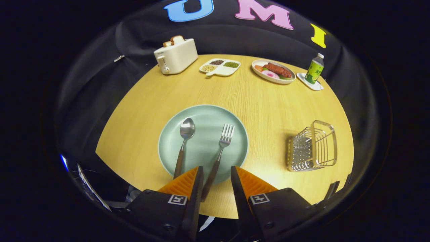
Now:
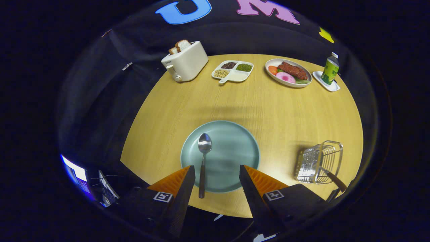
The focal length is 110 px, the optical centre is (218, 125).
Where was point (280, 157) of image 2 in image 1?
[268, 144]
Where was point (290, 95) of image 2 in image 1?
[274, 89]
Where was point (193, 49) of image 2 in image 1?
[186, 44]
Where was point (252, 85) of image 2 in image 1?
[238, 79]
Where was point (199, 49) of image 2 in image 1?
[191, 46]
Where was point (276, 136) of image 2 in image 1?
[262, 124]
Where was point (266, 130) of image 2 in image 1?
[252, 118]
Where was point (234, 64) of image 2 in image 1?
[222, 61]
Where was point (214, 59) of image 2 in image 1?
[203, 58]
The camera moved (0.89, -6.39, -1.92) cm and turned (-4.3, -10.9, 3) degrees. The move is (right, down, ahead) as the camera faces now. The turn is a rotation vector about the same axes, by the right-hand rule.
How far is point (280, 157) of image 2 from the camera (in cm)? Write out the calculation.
Same point in image 1: (268, 144)
Lens distortion: too large to triangulate
Depth by eye ≈ 23.1 cm
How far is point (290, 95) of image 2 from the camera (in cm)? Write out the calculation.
Same point in image 1: (274, 89)
Lens distortion: too large to triangulate
Depth by eye ≈ 30.2 cm
